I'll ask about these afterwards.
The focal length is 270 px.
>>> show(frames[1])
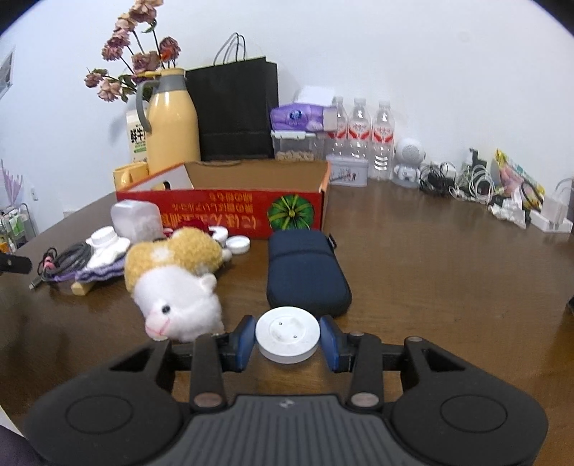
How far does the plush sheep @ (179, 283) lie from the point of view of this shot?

about 19.2 cm

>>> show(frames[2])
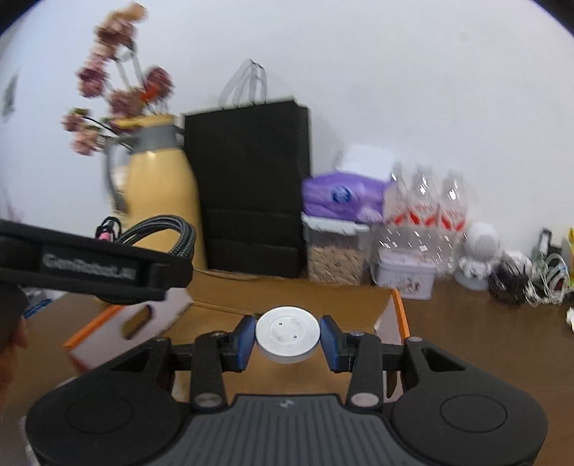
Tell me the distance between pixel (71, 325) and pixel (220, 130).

about 44.5 cm

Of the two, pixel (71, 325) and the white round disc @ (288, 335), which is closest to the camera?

the white round disc @ (288, 335)

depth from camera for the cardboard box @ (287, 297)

about 36.1 cm

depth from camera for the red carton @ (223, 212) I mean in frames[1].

about 34.2 cm

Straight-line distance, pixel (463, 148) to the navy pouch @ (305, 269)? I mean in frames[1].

about 69.8 cm

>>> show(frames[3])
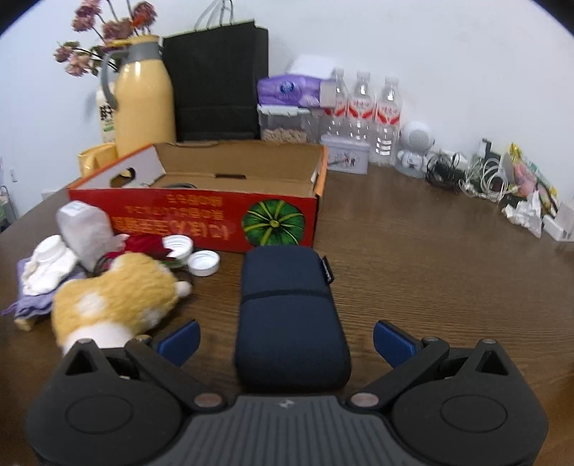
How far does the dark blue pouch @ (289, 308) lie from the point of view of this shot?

about 17.9 cm

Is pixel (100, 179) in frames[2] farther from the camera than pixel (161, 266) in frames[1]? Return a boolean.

true

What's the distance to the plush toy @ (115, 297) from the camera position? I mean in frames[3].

about 14.5 cm

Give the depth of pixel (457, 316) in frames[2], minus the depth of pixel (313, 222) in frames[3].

13.1 cm

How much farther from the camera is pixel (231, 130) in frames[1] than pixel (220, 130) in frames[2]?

18.5 cm

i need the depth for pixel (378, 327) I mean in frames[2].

about 33.6 cm

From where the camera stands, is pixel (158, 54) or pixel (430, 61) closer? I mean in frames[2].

pixel (430, 61)

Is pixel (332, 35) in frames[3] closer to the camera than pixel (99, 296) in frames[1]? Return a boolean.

false

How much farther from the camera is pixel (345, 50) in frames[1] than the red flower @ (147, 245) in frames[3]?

35.2 cm

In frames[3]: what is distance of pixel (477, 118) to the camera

about 48.4 cm

